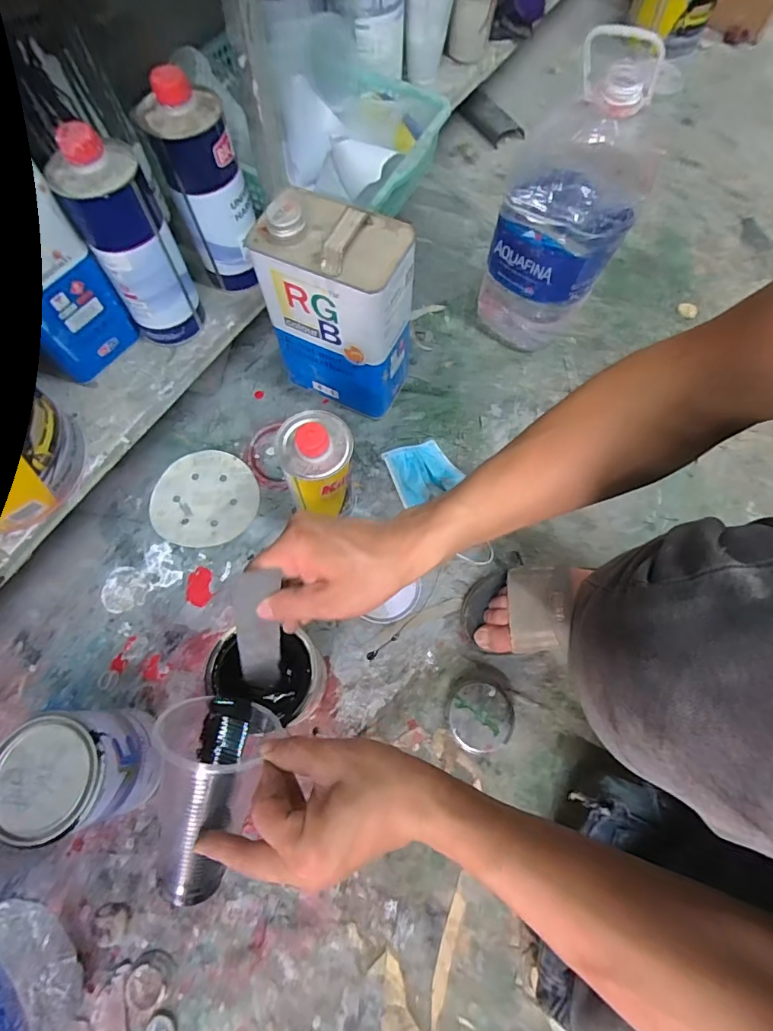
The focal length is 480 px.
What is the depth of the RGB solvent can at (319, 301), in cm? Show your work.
Edges: (331, 198), (331, 400)
Real span ≈ 26.4 cm
Span in pixels = 400 - 198 = 202 px
Depth = focal length * real span / span in pixels = 480 * 26.4 / 202 = 62.7 cm
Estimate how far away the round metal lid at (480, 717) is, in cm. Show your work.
Edges: (479, 680), (479, 755)
Real span ≈ 8.9 cm
Span in pixels = 755 - 680 = 75 px
Depth = focal length * real span / span in pixels = 480 * 8.9 / 75 = 57.0 cm
